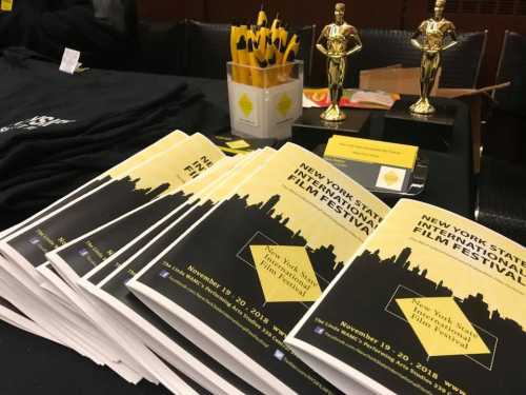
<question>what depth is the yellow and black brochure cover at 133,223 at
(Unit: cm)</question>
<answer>It's about 73.6 centimeters away.</answer>
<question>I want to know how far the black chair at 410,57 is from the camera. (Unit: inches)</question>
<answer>I'd say 78.2 inches.</answer>
